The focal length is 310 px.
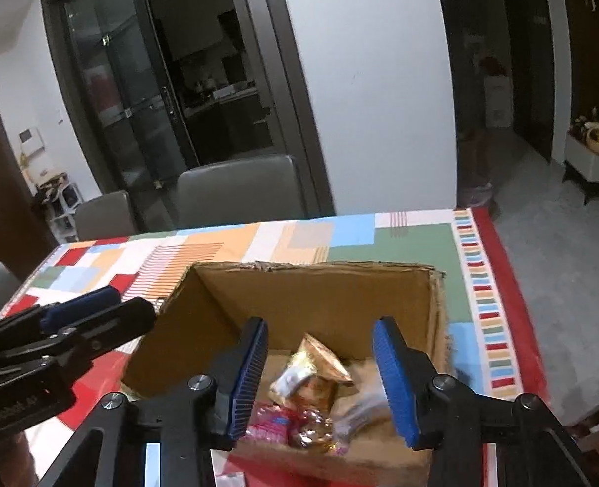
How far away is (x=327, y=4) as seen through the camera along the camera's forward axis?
0.909m

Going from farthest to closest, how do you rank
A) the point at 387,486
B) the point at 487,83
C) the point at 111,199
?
the point at 487,83 → the point at 111,199 → the point at 387,486

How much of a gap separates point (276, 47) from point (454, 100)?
796 mm

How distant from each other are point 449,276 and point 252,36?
1465 millimetres

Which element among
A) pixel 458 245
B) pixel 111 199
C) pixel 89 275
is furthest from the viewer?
pixel 111 199

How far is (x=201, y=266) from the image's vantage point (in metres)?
0.292

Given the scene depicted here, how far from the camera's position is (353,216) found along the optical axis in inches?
22.86

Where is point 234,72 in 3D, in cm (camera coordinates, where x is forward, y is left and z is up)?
(337.0, 84.8, 214.0)

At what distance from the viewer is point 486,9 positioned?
2092 mm

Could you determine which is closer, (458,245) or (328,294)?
(328,294)

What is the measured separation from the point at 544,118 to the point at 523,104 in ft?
1.538

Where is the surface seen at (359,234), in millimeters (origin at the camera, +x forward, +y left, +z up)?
(530, -106, 15)

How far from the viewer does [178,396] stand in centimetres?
6.9

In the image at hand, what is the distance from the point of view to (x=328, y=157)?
1336mm

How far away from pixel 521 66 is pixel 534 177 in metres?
1.280

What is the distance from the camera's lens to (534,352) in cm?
25.2

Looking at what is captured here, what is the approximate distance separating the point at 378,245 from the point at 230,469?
396 millimetres

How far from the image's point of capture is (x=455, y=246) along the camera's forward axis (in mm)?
438

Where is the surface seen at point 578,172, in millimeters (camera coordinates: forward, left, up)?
(1410, -1920, 498)

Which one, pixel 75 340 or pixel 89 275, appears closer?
pixel 75 340

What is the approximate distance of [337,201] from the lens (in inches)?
57.72

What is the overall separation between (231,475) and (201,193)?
65.3 cm

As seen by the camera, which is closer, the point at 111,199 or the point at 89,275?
the point at 89,275
